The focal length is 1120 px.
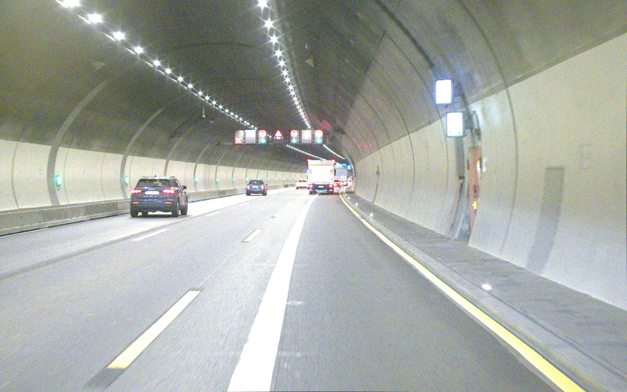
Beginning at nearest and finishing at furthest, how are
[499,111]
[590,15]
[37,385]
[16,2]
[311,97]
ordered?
[37,385] → [590,15] → [499,111] → [16,2] → [311,97]

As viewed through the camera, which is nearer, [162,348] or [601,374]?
[601,374]

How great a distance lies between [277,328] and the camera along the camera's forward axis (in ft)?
36.6

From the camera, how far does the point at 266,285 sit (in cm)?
1570

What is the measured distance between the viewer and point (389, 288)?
15857 mm

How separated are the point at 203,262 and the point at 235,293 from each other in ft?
16.8

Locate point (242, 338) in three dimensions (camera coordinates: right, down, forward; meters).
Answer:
(-0.65, 1.37, 10.54)

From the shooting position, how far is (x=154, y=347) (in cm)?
973

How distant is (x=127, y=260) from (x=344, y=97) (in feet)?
147

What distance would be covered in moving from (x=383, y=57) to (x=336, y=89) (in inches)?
1056

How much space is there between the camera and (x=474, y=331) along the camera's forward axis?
449 inches

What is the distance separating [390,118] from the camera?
161 ft

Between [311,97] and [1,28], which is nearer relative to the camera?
[1,28]

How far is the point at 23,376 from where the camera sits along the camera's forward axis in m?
8.07

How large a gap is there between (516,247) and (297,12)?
2222cm

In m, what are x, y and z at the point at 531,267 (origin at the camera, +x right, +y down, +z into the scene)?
(3.40, 1.15, 17.32)

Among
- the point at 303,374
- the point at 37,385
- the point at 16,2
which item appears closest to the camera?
the point at 37,385

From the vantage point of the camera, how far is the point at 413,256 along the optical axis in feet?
75.0

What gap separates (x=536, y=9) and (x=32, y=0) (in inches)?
931

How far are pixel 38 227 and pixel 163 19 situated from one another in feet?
62.9

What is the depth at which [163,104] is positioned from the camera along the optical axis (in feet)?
237

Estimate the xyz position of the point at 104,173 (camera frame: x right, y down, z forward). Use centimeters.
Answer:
(-1233, -109, 6652)

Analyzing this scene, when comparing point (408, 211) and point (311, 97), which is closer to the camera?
point (408, 211)
